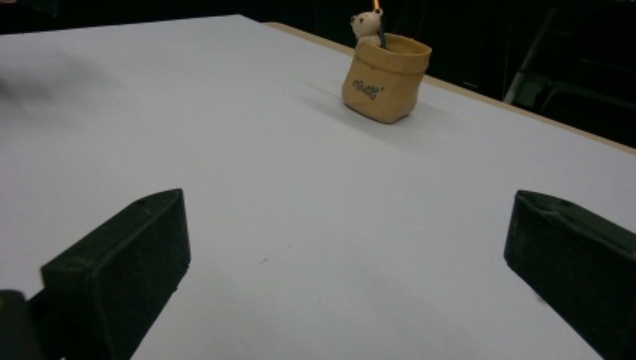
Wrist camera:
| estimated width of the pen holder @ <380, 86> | 7.5cm |
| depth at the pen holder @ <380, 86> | 33.6cm |
